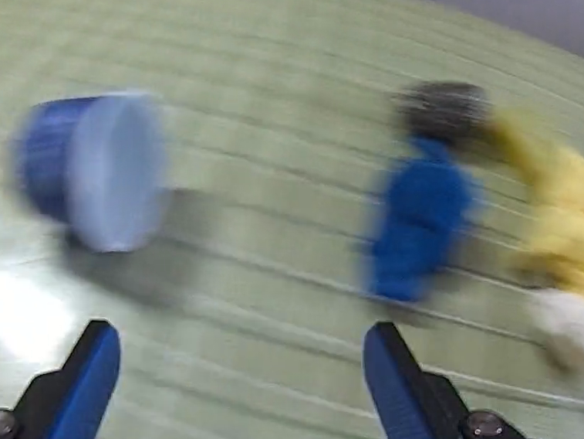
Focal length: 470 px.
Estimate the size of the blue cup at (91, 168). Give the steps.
True size ≈ 7.4 cm
Edge pixels: (83, 97), (101, 251)
Size in the image = √((101 - 83)² + (251 - 97)²) = 155 px
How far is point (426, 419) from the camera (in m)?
0.078
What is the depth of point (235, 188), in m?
0.282
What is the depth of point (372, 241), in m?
0.258
